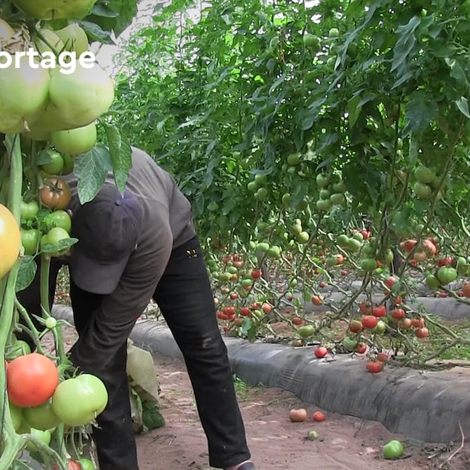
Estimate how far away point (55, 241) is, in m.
1.12
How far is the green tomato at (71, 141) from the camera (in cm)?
86.9
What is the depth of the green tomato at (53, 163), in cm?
106.3
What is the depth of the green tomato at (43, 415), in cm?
93.1
